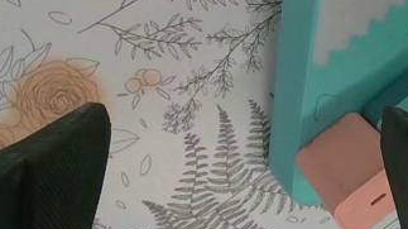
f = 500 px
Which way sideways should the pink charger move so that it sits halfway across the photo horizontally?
left
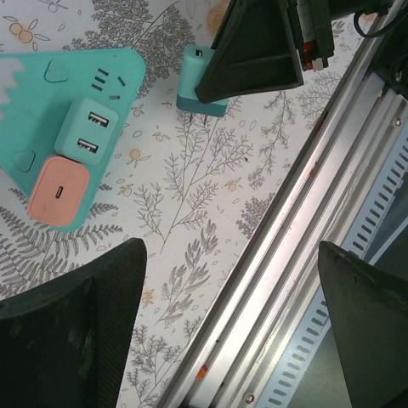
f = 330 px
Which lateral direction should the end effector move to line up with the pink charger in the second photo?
left
